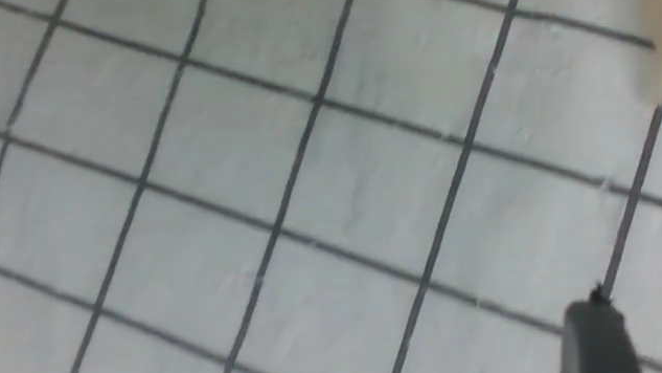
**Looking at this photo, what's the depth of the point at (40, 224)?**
32.2 centimetres

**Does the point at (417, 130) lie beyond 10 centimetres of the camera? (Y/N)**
Y

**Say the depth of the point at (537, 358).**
26.2 centimetres

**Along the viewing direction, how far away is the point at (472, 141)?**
27.8 centimetres

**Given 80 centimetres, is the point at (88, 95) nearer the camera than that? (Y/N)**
Y

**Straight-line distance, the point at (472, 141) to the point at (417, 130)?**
1.7 centimetres

